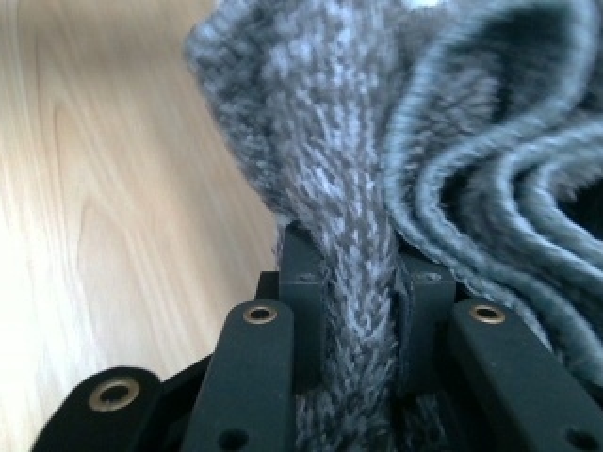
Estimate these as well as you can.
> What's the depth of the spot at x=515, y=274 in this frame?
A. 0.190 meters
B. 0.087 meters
B. 0.087 meters
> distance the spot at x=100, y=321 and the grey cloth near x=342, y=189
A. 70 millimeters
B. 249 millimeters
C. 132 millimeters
C. 132 millimeters
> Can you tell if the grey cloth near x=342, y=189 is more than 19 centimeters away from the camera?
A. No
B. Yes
A. No
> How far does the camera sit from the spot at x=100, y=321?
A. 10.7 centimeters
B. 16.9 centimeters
B. 16.9 centimeters
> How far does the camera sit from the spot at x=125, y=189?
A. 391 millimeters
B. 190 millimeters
B. 190 millimeters
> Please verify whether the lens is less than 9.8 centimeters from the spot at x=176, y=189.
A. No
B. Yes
A. No
